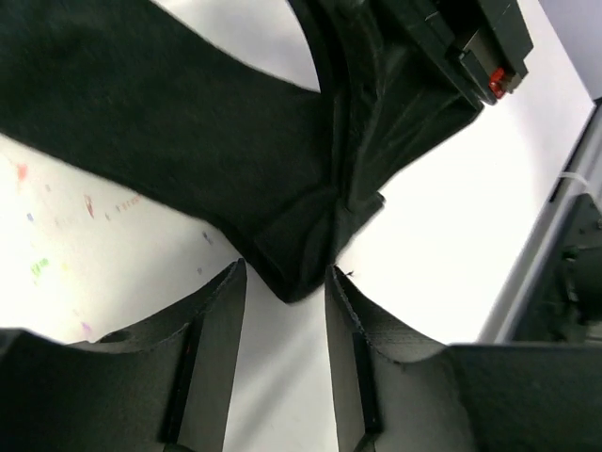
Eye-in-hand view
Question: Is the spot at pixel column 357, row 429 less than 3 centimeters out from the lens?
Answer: no

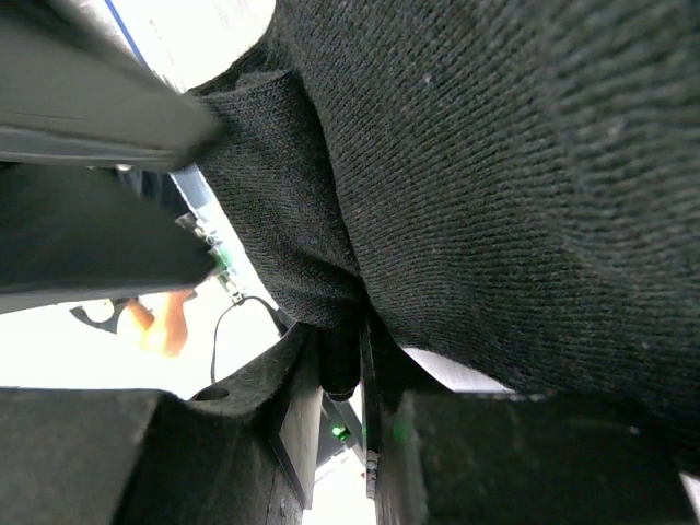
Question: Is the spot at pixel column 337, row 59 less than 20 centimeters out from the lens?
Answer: yes

